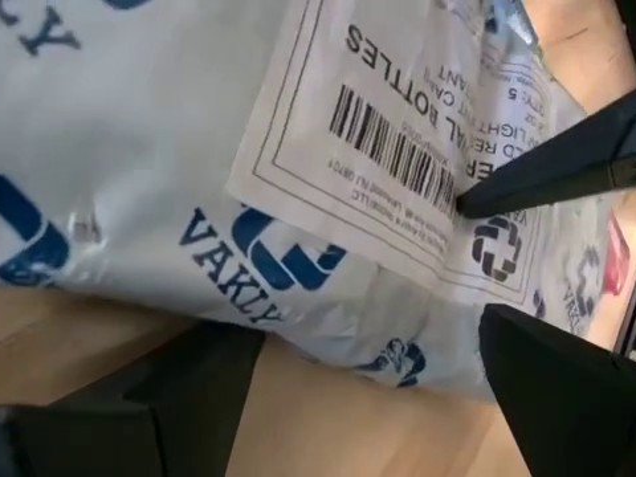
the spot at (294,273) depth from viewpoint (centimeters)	8.3
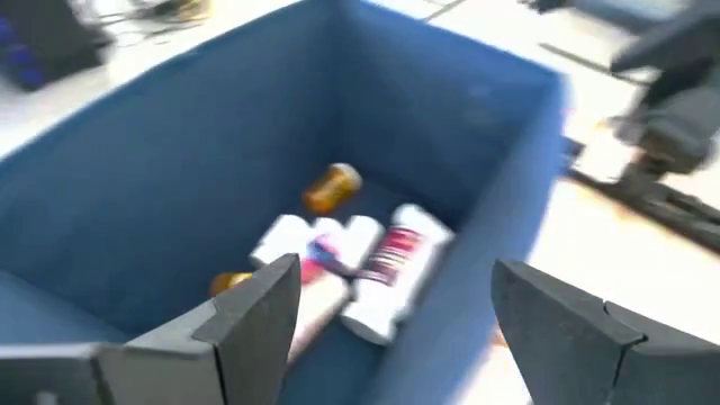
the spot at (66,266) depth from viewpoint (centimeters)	26.3
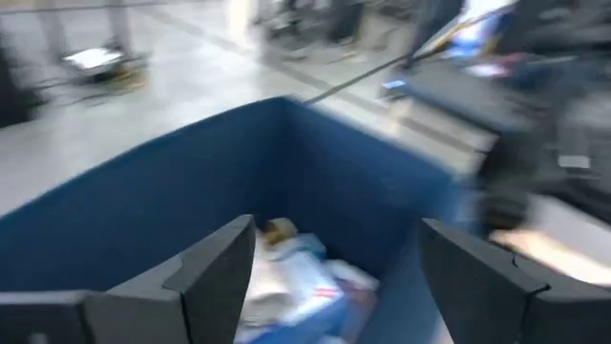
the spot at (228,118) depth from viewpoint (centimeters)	37.6
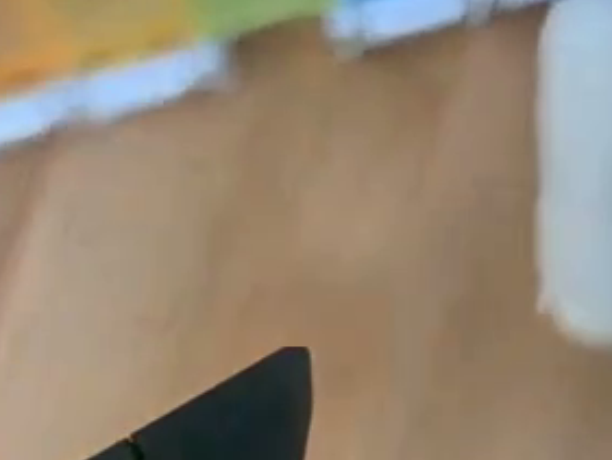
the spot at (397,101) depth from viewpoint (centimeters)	18.2
